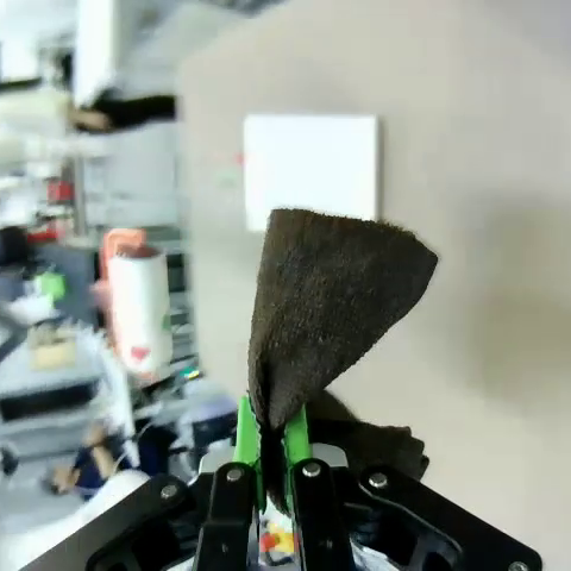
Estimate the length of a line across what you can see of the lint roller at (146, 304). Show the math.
True span: about 5.0 cm
Edges: (111, 308), (169, 302)
Span in pixels = sqrt((169 - 111)^2 + (308 - 302)^2) = 58 px
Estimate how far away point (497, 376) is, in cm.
29.7
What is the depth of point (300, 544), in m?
0.077
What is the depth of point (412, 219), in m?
0.352
